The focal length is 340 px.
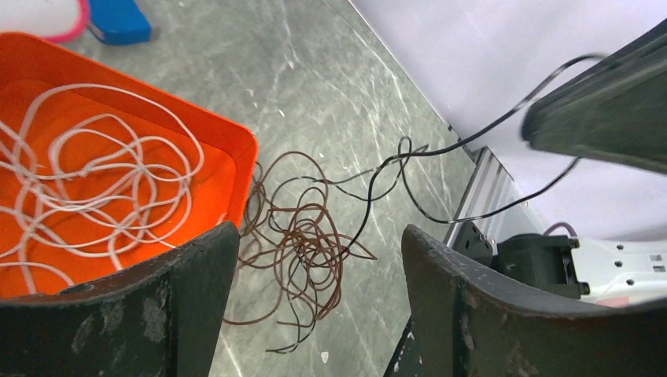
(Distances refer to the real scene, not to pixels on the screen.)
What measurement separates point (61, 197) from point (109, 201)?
0.099 feet

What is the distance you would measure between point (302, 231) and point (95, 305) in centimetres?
29.8

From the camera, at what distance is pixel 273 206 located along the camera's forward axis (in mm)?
347

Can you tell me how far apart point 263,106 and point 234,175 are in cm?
9.5

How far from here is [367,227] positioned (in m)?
0.411

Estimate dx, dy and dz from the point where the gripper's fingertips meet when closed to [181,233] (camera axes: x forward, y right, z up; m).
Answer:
(0.137, -0.122, -0.019)

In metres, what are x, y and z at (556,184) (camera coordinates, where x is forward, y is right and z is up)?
(0.619, 0.412, 0.010)

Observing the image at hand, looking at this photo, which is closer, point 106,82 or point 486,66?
point 106,82

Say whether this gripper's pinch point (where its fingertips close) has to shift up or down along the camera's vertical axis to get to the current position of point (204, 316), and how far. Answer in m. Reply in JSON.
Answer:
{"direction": "down", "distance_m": 0.024}

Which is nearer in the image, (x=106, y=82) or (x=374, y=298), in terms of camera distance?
(x=106, y=82)

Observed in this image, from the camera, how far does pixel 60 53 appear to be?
0.229 metres

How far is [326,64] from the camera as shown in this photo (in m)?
0.459

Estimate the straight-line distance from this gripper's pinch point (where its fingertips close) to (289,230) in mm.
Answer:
205

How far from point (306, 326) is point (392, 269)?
0.134m

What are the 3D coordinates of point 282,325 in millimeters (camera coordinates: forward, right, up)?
(314, -46, -125)

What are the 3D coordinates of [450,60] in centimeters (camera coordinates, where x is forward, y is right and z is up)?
(57.5, 20.0, 22.1)

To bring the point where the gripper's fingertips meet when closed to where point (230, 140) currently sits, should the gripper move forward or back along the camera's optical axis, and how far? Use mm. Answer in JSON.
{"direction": "forward", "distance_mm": 162}

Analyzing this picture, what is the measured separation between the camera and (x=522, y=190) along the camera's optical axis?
0.662m

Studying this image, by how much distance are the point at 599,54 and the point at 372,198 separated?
1.243 feet

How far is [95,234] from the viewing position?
9.86 inches

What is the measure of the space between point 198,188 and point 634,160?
0.971 ft

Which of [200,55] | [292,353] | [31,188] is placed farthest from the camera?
[200,55]

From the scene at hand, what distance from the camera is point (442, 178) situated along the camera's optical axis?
531 millimetres

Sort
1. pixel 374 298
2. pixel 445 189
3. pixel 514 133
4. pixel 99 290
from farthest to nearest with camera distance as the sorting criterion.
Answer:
1. pixel 514 133
2. pixel 445 189
3. pixel 374 298
4. pixel 99 290

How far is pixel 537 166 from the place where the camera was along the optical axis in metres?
0.618

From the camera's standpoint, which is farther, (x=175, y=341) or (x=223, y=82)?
(x=223, y=82)

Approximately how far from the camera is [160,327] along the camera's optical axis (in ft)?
0.269
